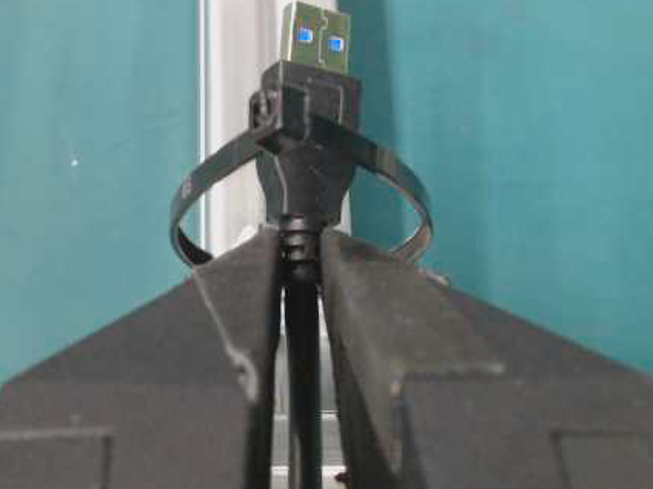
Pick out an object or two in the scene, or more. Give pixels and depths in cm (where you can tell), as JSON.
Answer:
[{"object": "wire", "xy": [301, 306]}, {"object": "plug", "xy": [308, 97], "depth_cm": 16.0}]

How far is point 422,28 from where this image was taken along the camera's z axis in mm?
269

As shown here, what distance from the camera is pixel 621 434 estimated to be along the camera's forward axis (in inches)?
2.96

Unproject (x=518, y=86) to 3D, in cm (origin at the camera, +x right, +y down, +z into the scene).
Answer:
(5.0, -4.2, 26.7)

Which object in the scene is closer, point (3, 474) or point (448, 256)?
point (3, 474)

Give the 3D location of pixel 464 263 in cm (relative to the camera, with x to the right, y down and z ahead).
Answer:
(3.3, 0.5, 24.3)

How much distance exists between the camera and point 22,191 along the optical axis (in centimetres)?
22.8

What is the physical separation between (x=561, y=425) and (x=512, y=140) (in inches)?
7.48

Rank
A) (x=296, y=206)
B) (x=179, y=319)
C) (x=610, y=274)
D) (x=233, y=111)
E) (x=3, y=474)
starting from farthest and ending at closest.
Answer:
(x=610, y=274) > (x=233, y=111) > (x=296, y=206) > (x=179, y=319) > (x=3, y=474)

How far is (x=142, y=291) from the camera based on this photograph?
0.224 meters

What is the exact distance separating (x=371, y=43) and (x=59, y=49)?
0.265 feet

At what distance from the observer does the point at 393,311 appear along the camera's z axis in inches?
4.13

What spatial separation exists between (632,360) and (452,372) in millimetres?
169

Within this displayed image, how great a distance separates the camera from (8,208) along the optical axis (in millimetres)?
226

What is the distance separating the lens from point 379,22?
267 mm

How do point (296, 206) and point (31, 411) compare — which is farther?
point (296, 206)

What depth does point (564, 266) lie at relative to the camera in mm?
248
